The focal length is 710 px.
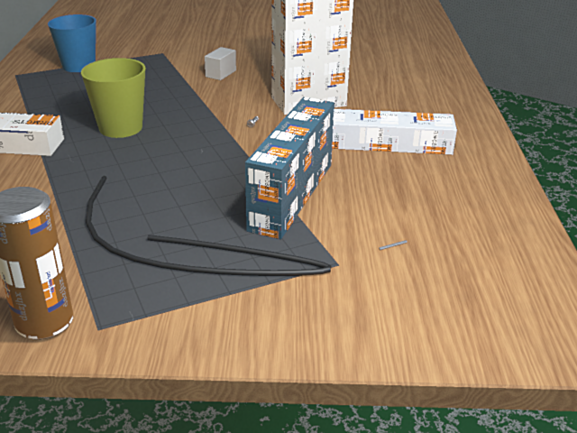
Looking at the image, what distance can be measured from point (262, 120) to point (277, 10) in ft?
0.499

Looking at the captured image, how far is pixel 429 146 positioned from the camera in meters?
0.929

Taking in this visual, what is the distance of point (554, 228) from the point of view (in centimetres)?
79.4

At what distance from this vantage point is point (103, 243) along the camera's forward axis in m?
0.748

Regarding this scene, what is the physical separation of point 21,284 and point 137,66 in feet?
1.497

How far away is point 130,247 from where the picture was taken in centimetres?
75.2

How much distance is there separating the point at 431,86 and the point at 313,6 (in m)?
0.264

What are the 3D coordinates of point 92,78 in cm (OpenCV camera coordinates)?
(-26.8, -18.9, 96.0)

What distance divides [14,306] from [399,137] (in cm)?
52.7

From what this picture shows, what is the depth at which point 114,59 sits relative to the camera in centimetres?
97.2

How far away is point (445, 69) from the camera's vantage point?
1.179m

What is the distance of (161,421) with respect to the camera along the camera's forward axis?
5.624 feet

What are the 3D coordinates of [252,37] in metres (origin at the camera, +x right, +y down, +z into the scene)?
(-0.065, -0.328, 1.299)

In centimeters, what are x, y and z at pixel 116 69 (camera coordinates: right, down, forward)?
(-23.8, -20.3, 97.8)

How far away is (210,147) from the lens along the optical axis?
94.2 centimetres

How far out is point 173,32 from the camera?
4.332 feet

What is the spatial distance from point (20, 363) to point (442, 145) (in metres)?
0.579

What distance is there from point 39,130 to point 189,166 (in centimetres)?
19.9
